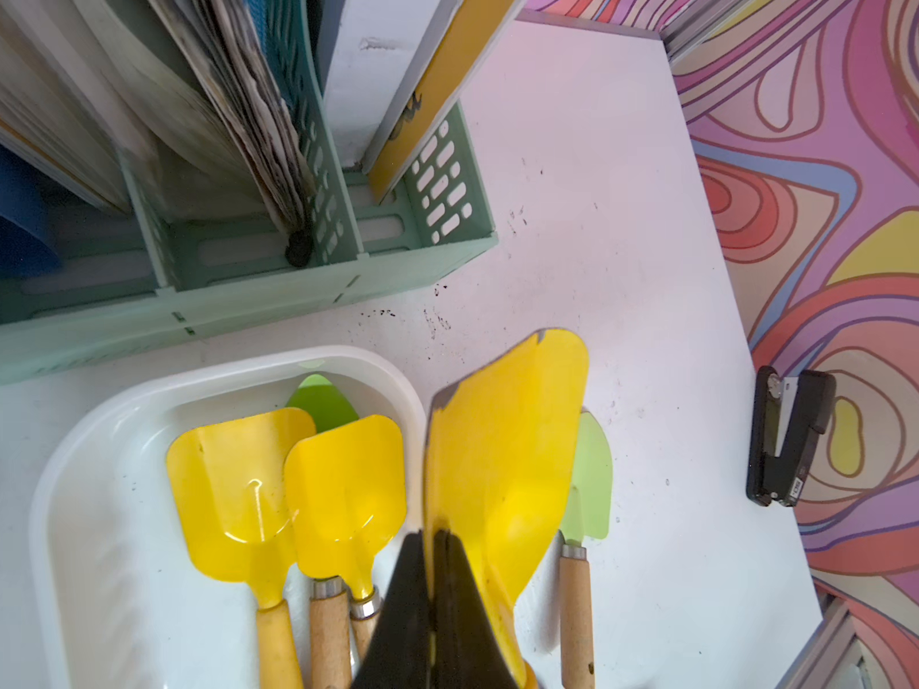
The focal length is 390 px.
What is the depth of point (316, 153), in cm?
20.3
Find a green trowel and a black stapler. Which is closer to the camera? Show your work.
Green trowel: at (584, 522), depth ≈ 33.2 cm
Black stapler: at (795, 403), depth ≈ 44.1 cm
Depths: 33.2 < 44.1
Closer to the camera: green trowel
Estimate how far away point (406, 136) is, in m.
0.224
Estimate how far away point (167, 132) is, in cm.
15.4
